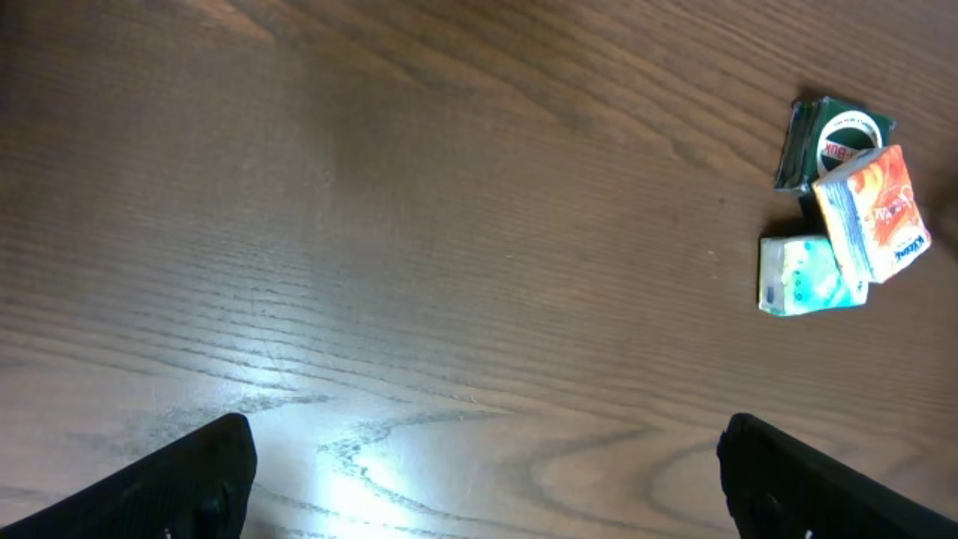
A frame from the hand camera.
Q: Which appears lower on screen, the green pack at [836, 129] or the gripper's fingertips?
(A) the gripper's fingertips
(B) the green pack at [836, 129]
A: (A) the gripper's fingertips
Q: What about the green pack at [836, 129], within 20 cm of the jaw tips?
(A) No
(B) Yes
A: (A) No
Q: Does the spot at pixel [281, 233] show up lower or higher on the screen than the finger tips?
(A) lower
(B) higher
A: (B) higher
